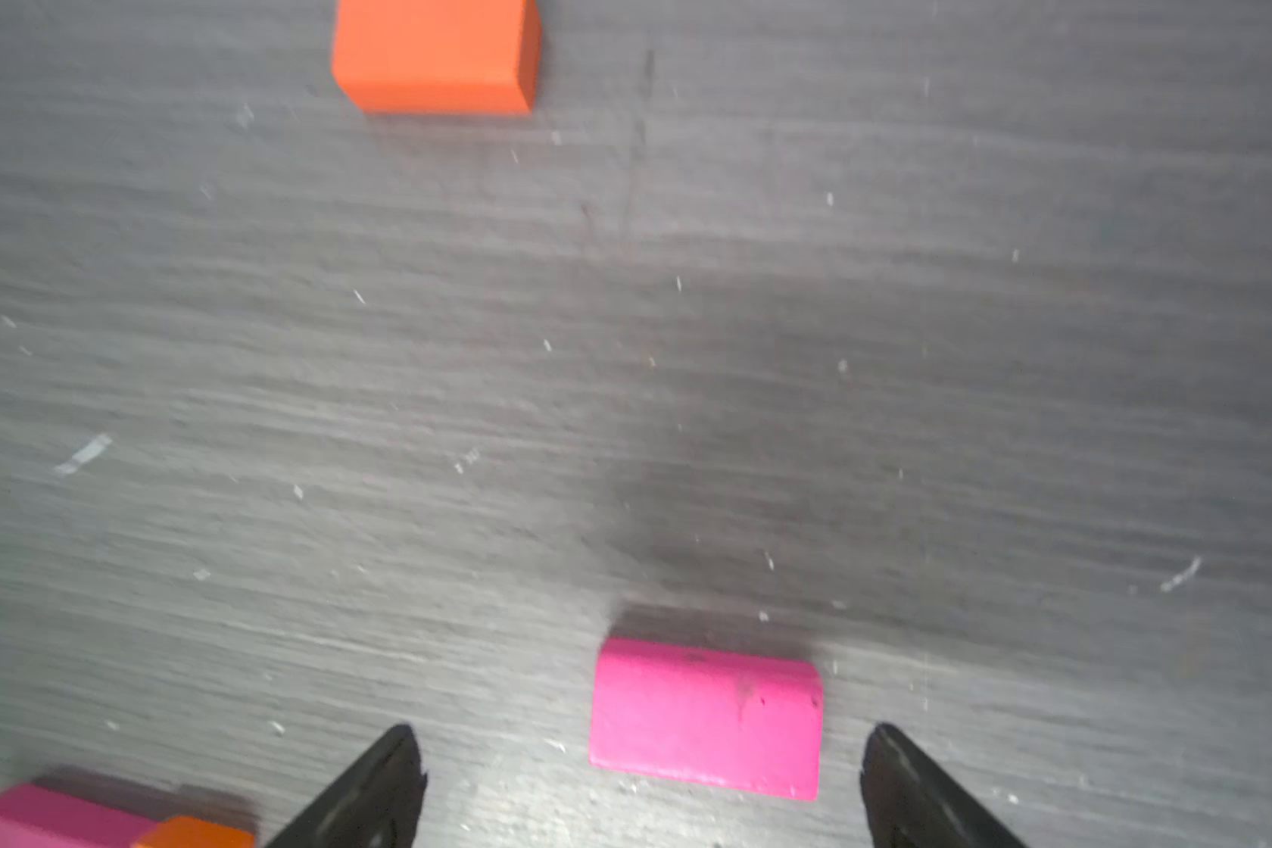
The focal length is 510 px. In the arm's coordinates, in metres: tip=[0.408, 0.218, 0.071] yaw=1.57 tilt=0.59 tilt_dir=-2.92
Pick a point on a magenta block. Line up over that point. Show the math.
Magenta block: at (706, 717)
Going straight down, the gripper lands at: (676, 683)
Gap right in the image: about 0.008 m
Gap up in the image: about -0.008 m
Image right, in the arm's axes = (cos(yaw), sin(yaw)) = (cos(1.57), sin(1.57)) = (0.001, 1.000)
Image up, in the arm's axes = (-sin(yaw), cos(yaw)) = (-1.000, 0.001)
Move = gap right * image right + gap up * image up = 0.008 * (0.001, 1.000) + (-0.008) * (-1.000, 0.001) = (0.008, 0.008) m
New position = tip + move = (0.408, 0.218) + (0.008, 0.008) = (0.416, 0.226) m
Length of the move = sqrt(0.008^2 + 0.008^2) = 0.011 m
Lined up before the move (within 0.02 m)? 0.011 < 0.02, so yes
